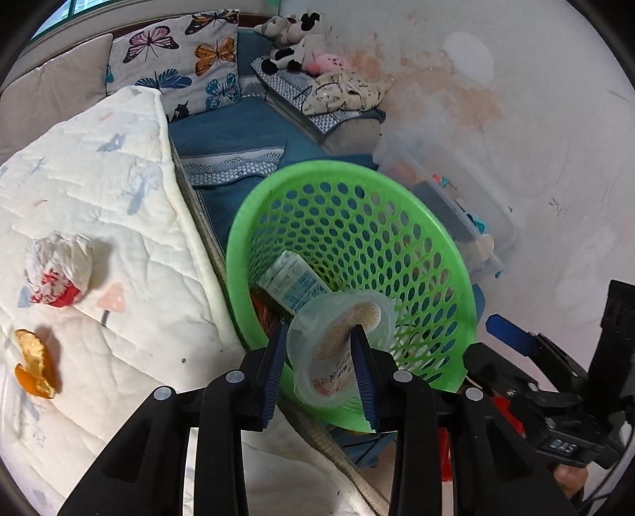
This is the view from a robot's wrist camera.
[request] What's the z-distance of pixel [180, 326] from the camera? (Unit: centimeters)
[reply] Approximately 13.6 centimetres.
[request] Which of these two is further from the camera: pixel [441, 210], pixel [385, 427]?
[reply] It would be pixel [441, 210].
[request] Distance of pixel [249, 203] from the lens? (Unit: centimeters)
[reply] The camera is 18.6 centimetres from pixel [249, 203].
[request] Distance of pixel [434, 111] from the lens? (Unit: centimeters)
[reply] It's roughly 63.0 centimetres from the lens.
